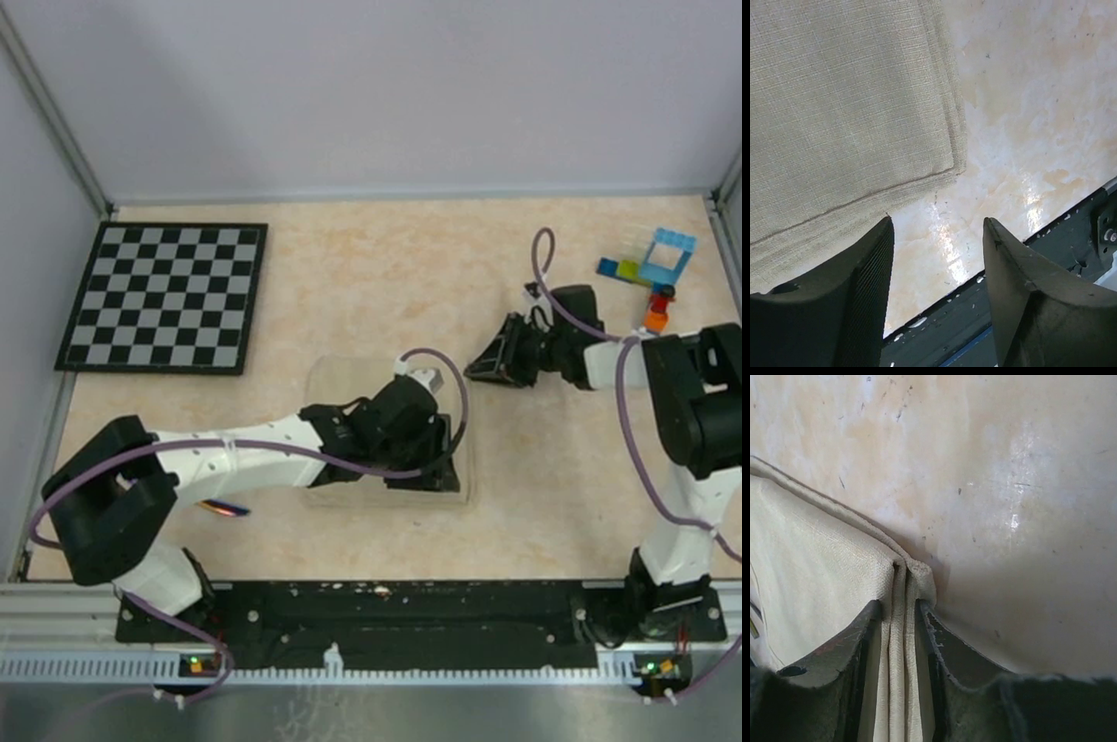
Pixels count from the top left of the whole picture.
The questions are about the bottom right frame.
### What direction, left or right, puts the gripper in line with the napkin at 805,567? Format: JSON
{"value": "left"}

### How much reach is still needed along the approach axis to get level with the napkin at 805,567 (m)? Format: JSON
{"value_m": 0.07}

